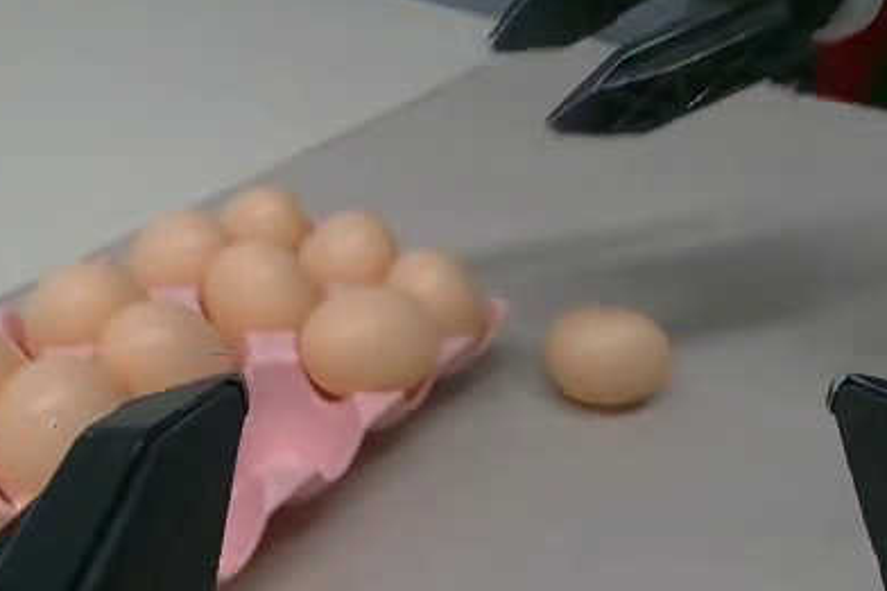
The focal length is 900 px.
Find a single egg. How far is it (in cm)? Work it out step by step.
Location: (605, 356)
Edges: (541, 357), (673, 357)
Apparent size = 673 - 541 = 132 px
Real size ≈ 4.8 cm
Distance = focal length · real size / apparent size = 900 · 4.8 / 132 = 32.7 cm
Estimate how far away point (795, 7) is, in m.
0.267
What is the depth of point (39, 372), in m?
0.252
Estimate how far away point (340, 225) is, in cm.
35.1
